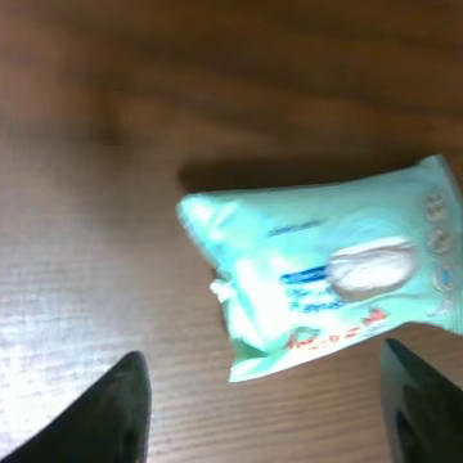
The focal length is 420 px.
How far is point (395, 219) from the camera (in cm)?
16.9
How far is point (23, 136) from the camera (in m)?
0.144
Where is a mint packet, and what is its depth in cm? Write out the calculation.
Pixel: (336, 256)
Opposite edges: (316, 186), (348, 344)
Size in pixels = √((348 - 316)² + (344 - 186)²) = 161 px
Actual size ≈ 6.4 cm
Depth = focal length × actual size / size in pixels = 420 × 6.4 / 161 = 16.7 cm
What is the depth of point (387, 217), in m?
0.168
